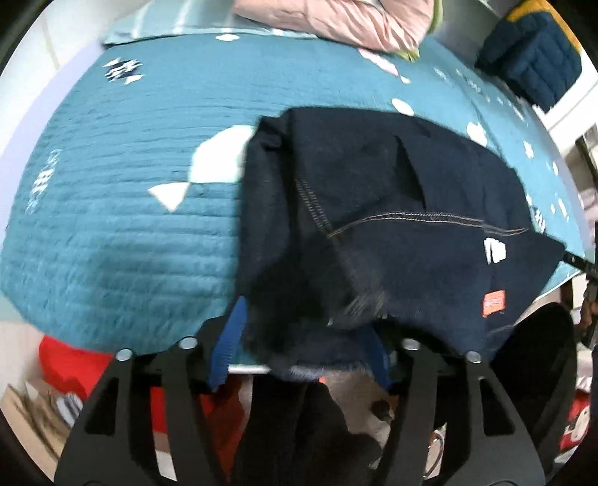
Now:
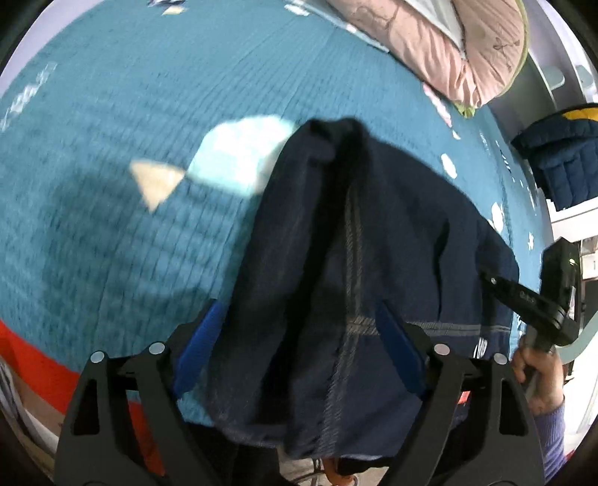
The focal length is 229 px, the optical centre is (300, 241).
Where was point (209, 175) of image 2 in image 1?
[204, 178]
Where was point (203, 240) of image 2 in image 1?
[213, 219]
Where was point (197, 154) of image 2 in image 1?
[192, 169]
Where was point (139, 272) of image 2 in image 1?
[174, 255]
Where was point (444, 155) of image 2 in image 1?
[394, 100]
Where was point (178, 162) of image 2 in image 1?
[181, 177]
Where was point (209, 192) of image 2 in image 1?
[208, 187]
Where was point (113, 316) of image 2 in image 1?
[161, 293]
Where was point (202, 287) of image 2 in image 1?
[220, 250]
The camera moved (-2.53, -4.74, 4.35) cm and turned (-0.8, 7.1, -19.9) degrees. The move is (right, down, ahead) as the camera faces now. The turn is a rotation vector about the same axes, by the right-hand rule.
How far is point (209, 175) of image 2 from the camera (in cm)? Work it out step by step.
In image 1: (204, 178)
Lens distortion: too large to triangulate
Estimated depth ~ 13.3 cm
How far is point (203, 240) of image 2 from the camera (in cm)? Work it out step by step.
In image 1: (213, 219)
Lens distortion: too large to triangulate
Estimated depth ~ 12.5 cm
